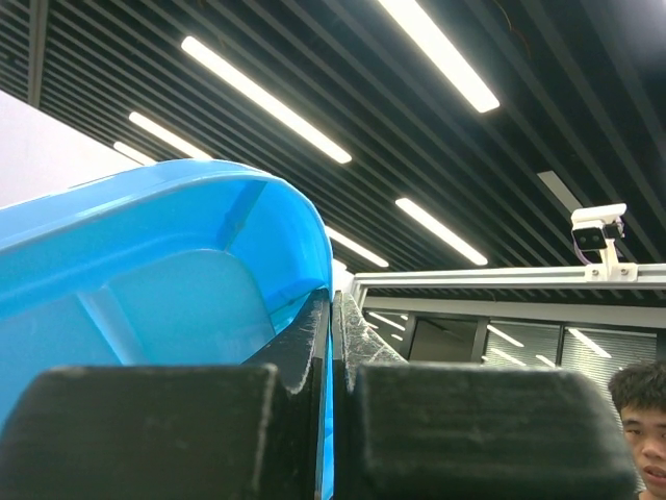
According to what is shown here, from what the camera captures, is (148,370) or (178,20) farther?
(178,20)

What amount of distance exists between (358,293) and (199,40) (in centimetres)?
170.9

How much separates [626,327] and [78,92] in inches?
184.94

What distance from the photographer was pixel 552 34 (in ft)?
4.791

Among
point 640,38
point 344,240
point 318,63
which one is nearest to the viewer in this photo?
point 640,38

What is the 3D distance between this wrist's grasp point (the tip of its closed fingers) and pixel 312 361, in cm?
6.7

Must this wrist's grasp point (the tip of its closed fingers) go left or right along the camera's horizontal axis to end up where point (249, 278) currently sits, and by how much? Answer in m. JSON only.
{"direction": "left", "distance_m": 0.031}

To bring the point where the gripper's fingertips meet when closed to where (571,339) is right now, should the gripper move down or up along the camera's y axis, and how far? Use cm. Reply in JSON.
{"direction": "down", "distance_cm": 79.1}

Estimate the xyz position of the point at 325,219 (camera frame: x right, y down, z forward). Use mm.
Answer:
(-72, -291, 3661)

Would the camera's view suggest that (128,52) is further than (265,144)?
No

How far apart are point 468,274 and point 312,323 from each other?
776 mm

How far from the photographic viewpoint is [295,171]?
3025 millimetres

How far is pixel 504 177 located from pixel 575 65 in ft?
2.657

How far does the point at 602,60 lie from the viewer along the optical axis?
152.7 cm

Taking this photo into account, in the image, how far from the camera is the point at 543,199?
246.2 cm

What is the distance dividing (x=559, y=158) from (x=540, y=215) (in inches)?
22.48

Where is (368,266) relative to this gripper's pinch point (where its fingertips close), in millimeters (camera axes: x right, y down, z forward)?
(380, 135, 4185)

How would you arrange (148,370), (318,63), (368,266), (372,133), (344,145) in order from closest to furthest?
1. (148,370)
2. (318,63)
3. (372,133)
4. (344,145)
5. (368,266)

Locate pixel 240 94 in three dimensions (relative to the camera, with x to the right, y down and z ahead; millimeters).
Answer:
(-539, -918, 2371)

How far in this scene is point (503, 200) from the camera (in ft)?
8.280

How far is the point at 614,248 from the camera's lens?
1.932 feet

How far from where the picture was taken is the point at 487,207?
2692 mm

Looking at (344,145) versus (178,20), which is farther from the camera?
(344,145)

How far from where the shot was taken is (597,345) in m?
3.587

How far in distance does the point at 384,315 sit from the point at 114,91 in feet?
12.459

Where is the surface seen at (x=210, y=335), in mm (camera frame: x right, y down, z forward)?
(-47, 32, 156)

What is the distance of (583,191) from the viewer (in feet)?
7.309
